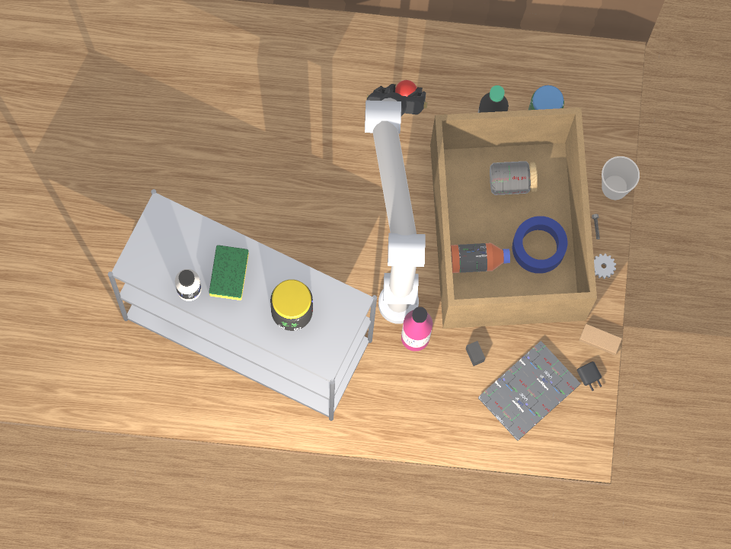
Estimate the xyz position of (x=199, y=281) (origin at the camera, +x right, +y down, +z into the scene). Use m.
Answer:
(-0.315, 0.014, 4.804)

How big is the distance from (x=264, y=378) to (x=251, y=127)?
0.55 m

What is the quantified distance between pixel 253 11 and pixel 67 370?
87.3 centimetres

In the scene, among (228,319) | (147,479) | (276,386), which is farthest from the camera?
(147,479)

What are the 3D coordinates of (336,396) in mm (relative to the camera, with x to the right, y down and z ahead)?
(-61, 252, 5224)

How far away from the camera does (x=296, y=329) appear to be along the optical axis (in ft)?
15.85

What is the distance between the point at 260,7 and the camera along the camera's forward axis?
543.0cm

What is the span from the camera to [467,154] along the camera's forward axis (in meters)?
5.36

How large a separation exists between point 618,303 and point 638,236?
3.037 feet

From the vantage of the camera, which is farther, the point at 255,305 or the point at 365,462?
the point at 365,462

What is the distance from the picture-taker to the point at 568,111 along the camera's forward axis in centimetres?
516.1

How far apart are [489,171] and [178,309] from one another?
2.496 feet

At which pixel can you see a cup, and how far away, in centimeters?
(619,177), 535.6 centimeters

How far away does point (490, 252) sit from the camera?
5.25 metres

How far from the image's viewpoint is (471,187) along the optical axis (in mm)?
5346

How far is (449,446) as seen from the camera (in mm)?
5223

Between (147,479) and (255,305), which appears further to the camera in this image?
(147,479)

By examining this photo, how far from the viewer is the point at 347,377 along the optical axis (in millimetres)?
5233
